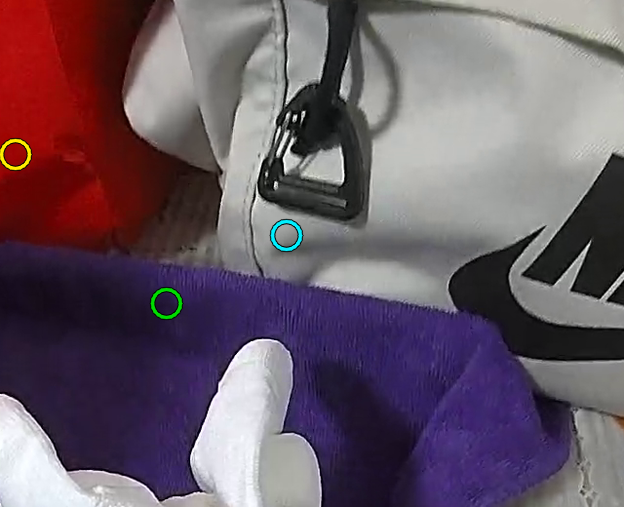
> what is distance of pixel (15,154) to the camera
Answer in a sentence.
It's roughly 0.211 m from the lens.
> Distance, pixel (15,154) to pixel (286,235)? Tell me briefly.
About 0.112 m.
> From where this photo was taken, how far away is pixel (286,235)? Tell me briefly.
0.186 m.
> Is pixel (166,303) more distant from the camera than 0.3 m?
No
